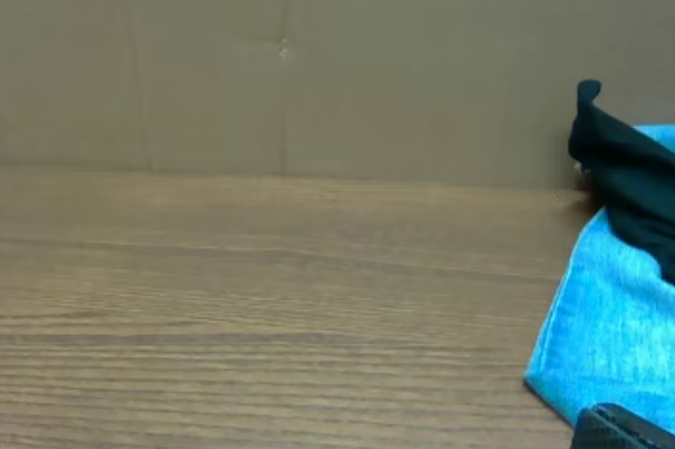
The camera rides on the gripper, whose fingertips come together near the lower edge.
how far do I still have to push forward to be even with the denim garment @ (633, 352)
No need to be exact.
23 cm

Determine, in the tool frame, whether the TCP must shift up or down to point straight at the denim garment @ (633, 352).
down

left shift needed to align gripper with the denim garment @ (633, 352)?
no

